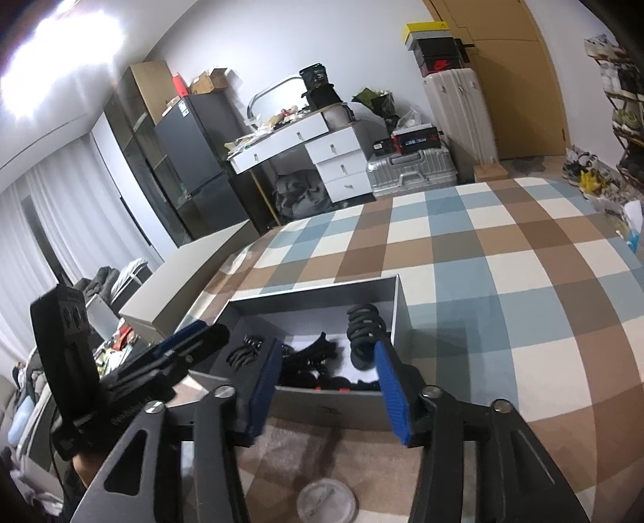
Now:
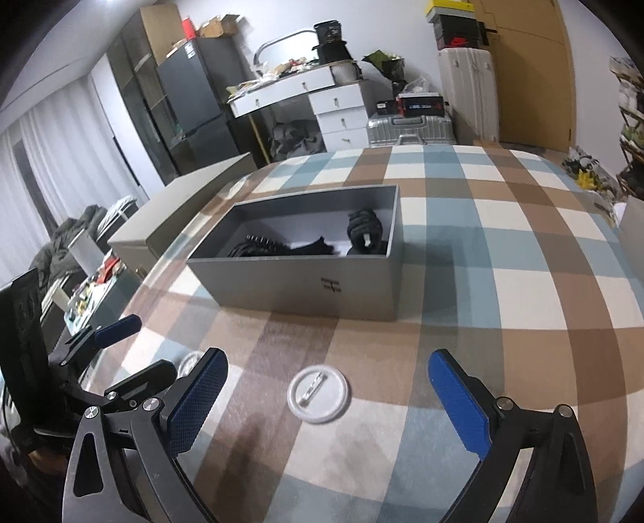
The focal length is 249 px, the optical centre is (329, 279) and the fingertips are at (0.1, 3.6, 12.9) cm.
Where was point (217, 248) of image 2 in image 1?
[216, 349]
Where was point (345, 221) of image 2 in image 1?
[346, 316]
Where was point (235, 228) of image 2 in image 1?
[234, 324]
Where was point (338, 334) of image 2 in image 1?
[345, 446]
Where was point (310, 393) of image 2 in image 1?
[319, 505]
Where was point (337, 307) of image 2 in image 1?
[341, 422]
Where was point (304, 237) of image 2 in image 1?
[305, 330]
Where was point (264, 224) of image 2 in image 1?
[263, 319]
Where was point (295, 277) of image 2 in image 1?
[295, 404]
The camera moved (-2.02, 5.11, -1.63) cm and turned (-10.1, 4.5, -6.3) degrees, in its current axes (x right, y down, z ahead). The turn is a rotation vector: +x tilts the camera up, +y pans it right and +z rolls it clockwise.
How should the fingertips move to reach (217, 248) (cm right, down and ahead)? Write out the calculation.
In image 1: (216, 349)
Lens distortion: too large to triangulate
Estimated depth ~ 24.3 cm
Right of the camera ~ -11.9 cm
Down from the camera ~ -3.3 cm
From the fingertips = (right, down, depth) - fingertips = (-11.9, -3.3, 24.3) - (0.1, 3.6, 12.9) = (-12.0, -6.9, 11.4) cm
Would closing now pinch that exact spot? no
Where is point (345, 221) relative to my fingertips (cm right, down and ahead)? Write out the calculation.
In image 1: (346, 316)
Lens distortion: small
Without the rotation = (346, 316) rotated by (10.1, -4.5, 6.3) degrees = (325, 272)
Shift in y = 272 - 221 = 51 px
Pixels from centre = 272 - 279 = -7 px
Depth = (focal length * move down - pixels from centre * move ahead) / shift = (249 * 5.11 - (-7) * (-1.63)) / 51 = (1272.39 - 11.41) / 51 = 1260.98 / 51 = 24.7 cm
Right of the camera = (x - centre x) * depth / focal length = (345 - 329) * 24.7 / 249 = 1.6 cm
Down from the camera = (y - centre y) * depth / focal length = (221 - 279) * 24.7 / 249 = -5.8 cm
From the fingertips = (right, down, depth) - fingertips = (1.6, -5.8, 24.7) - (0.1, 3.6, 12.9) = (1.5, -9.4, 11.8) cm
Would closing now pinch that exact spot? no
